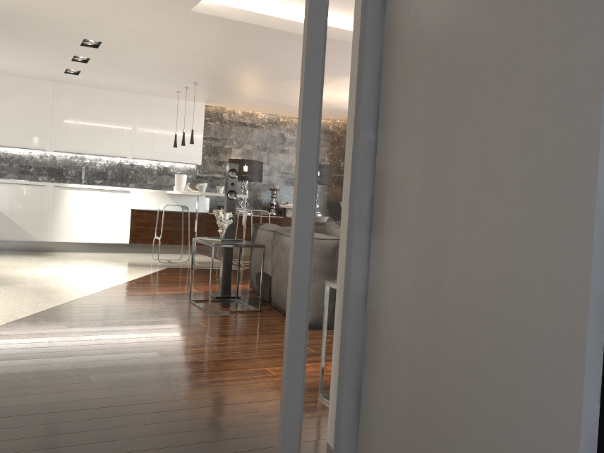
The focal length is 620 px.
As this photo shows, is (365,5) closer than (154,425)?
Yes

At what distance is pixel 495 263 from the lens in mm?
1350

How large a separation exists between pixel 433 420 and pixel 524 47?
0.95 meters

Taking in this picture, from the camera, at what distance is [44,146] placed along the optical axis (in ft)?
31.2

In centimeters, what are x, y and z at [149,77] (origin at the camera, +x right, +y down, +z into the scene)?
(-204, -201, 851)

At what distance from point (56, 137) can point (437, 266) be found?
355 inches

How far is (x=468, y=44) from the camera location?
1511mm

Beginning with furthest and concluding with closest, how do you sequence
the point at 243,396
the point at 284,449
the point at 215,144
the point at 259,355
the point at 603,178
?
the point at 215,144
the point at 259,355
the point at 243,396
the point at 284,449
the point at 603,178

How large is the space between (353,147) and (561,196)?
102cm

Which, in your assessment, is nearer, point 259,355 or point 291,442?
point 291,442

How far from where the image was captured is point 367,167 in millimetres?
2096

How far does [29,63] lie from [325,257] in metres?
7.47

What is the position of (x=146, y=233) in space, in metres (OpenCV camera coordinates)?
(-2.40, 0.11, 9.84)

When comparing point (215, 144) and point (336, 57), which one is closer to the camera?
point (336, 57)

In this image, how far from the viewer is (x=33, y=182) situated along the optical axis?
914cm

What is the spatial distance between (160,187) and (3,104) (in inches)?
101

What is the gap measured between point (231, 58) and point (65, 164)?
422cm

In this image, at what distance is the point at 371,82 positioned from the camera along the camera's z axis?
6.84ft

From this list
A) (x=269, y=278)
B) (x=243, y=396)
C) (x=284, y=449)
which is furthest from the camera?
(x=269, y=278)

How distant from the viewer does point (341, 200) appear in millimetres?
2080

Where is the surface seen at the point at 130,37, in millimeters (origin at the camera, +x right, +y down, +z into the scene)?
(-1736, -1919, 6424)

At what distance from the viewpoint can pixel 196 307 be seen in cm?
530

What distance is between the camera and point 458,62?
156cm
